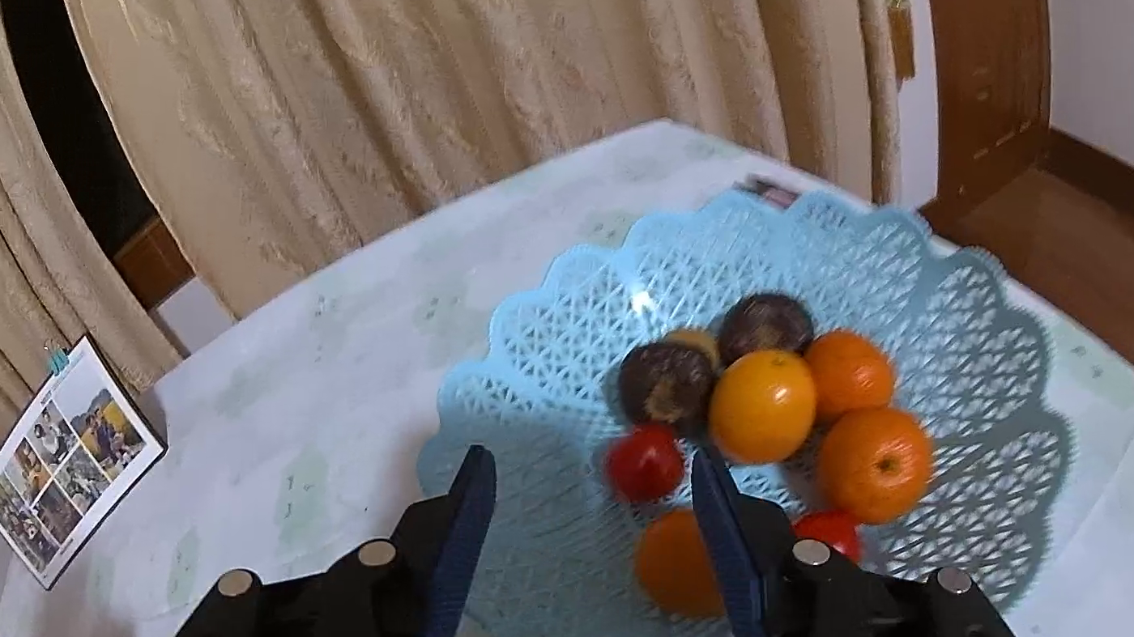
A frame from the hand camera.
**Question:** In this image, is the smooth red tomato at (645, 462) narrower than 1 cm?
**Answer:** nope

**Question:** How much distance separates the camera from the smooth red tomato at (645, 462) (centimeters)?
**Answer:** 15.1

